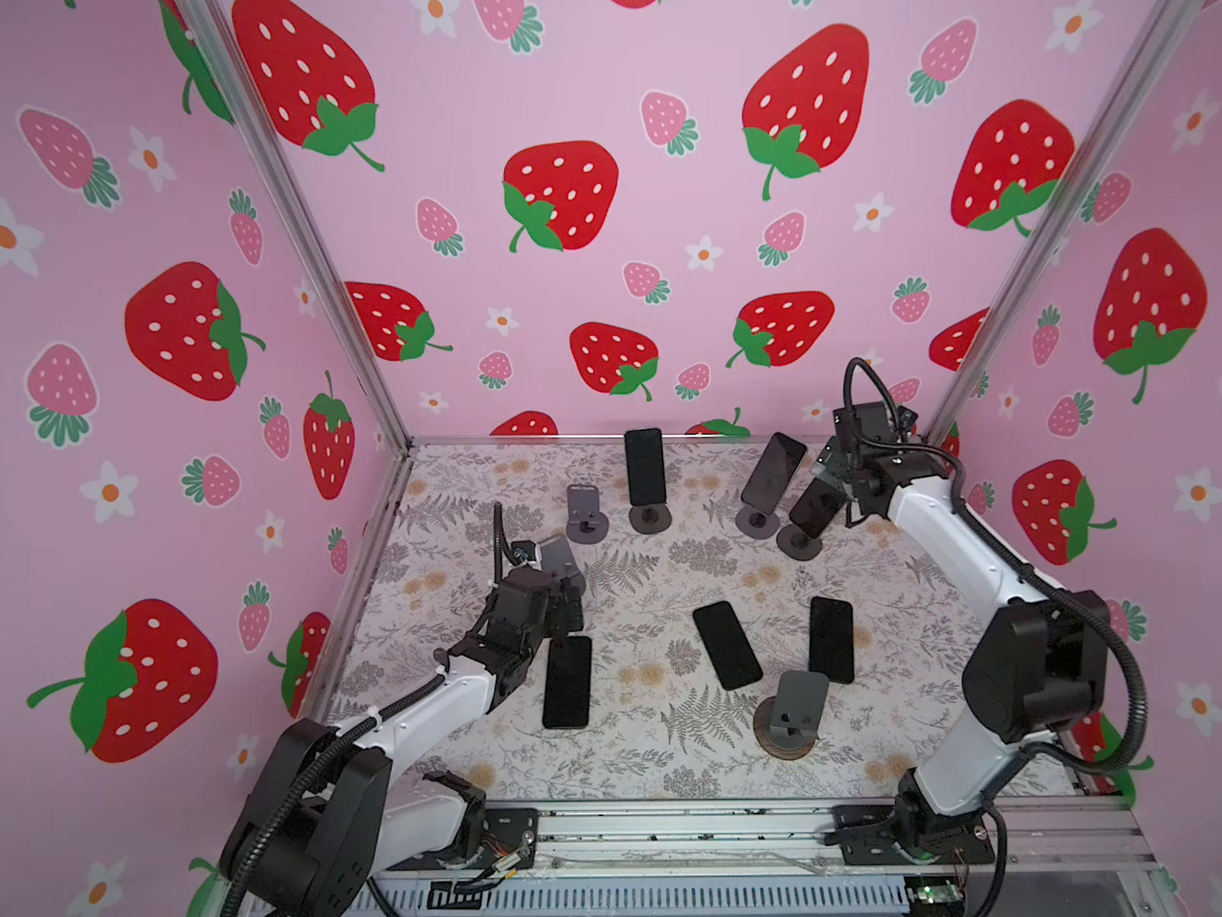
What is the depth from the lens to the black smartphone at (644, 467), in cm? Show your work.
Edges: (643, 428), (646, 506)
Actual span ≈ 14.5 cm
Span in the image = √((646 - 643)² + (506 - 428)²) = 78 px
Focal length ≈ 560 px
Distance = focal length × actual span / span in the image = 560 × 14.5 / 78 = 104.1 cm
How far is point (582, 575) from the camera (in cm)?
102.0
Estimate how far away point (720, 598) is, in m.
0.990
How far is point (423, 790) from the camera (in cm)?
62.4
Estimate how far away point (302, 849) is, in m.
0.420
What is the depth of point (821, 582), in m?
1.014
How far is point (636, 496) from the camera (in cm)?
103.4
